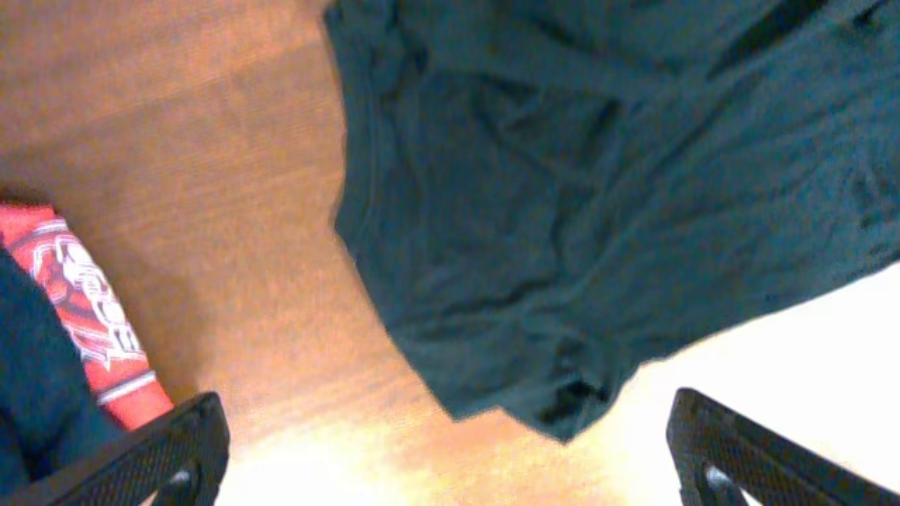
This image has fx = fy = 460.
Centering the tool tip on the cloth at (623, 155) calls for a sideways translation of 12.5 cm to the right.
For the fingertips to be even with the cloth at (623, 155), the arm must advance 25.8 cm.
